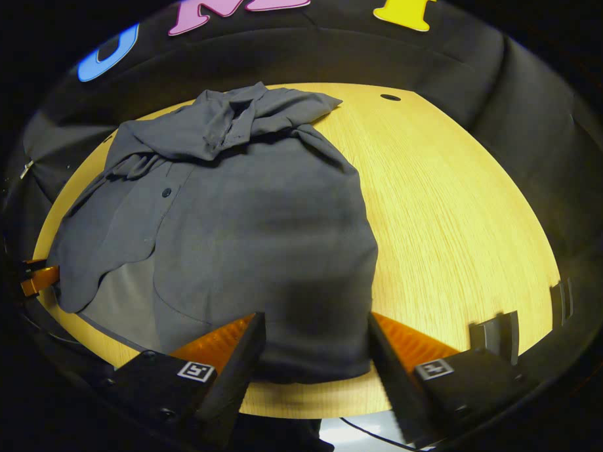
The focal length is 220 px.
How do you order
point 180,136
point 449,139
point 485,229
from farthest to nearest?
1. point 449,139
2. point 180,136
3. point 485,229

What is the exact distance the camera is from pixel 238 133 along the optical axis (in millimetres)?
241

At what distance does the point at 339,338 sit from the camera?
12.4 cm

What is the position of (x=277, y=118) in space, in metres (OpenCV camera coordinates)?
(-0.034, -0.165, 0.248)

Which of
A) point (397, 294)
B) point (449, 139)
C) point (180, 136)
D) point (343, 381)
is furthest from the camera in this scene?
point (449, 139)

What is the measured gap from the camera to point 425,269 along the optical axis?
15.3cm

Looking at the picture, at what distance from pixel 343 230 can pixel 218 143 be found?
0.658 ft

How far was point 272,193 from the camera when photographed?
210 mm

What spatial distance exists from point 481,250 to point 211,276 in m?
0.260

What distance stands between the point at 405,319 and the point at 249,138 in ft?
0.879

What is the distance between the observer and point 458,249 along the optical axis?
0.160 metres

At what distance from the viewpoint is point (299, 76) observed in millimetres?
470

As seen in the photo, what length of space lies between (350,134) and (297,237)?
0.717ft

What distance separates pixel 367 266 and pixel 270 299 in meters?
0.081

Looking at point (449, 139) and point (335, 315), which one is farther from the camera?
point (449, 139)

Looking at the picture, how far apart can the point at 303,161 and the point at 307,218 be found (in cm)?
9.4

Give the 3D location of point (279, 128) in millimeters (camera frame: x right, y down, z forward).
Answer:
(-30, -145, 247)

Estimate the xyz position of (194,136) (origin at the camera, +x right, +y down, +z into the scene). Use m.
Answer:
(-0.148, -0.139, 0.237)

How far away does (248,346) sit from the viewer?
0.096m

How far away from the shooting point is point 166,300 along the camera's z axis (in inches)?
5.59

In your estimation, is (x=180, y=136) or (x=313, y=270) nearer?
(x=313, y=270)

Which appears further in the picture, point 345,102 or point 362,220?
point 345,102

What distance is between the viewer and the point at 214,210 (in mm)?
200
